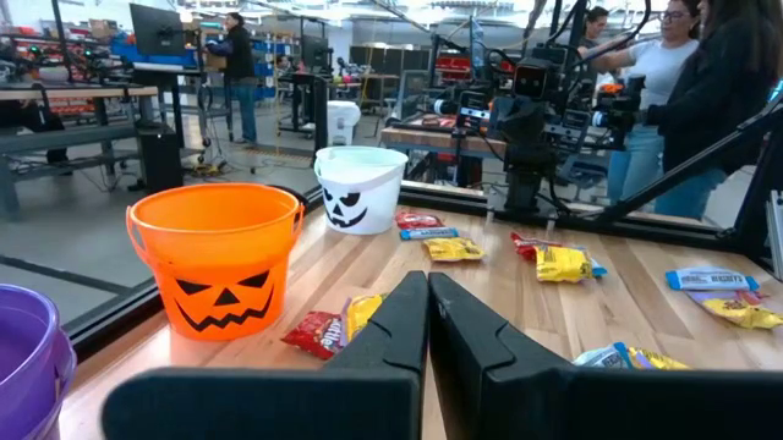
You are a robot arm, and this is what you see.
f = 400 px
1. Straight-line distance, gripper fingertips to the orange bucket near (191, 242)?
0.266 m
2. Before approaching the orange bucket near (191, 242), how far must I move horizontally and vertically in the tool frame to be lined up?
0.172 m left; 0.066 m down
